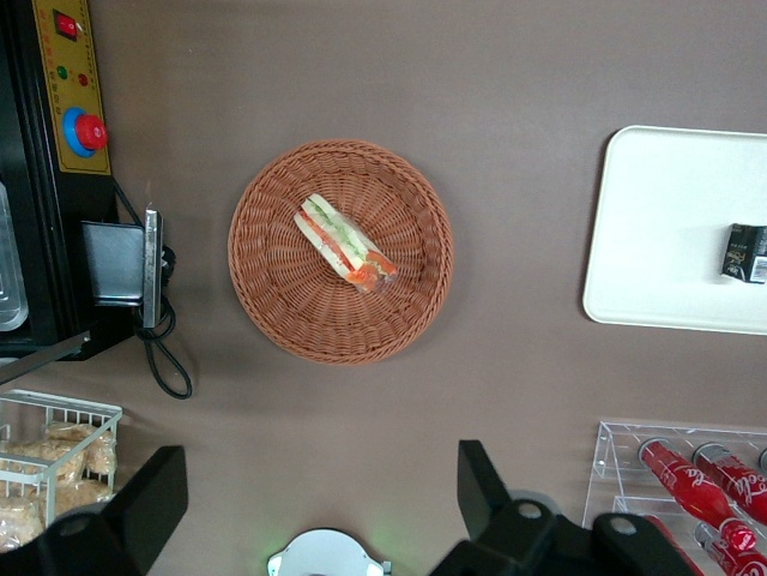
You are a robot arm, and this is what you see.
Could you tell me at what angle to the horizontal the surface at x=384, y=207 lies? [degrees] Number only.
3
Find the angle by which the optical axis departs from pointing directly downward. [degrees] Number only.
12
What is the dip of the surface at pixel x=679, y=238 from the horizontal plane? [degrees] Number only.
0
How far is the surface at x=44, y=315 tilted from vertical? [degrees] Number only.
87
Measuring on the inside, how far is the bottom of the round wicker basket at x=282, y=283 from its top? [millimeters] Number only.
45
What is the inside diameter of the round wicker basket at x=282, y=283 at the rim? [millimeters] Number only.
275
